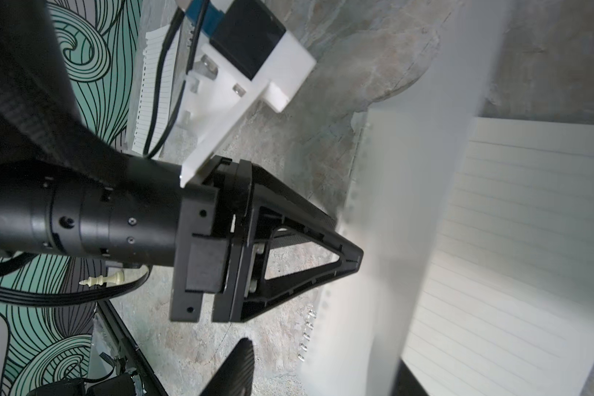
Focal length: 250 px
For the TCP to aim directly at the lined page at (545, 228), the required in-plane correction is 126 mm right and 22 mm up.
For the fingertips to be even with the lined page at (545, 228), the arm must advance 53 mm.
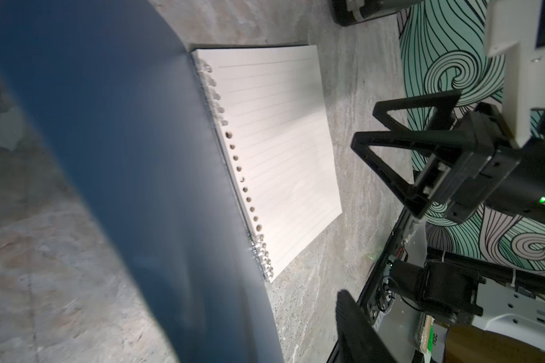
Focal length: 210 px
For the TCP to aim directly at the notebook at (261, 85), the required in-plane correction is 28 mm left and 70 mm up.
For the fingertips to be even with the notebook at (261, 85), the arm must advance 155 mm.
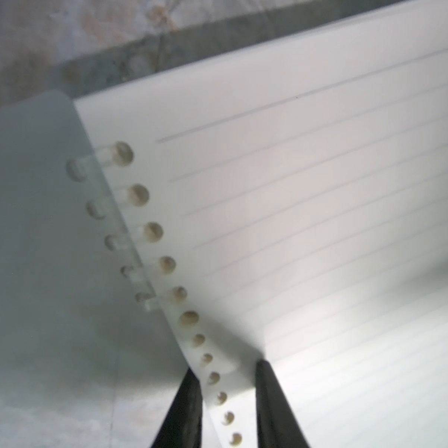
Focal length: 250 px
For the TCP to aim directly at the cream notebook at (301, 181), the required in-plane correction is 22 mm right and 65 mm up.
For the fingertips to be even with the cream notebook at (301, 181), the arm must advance 13 mm.
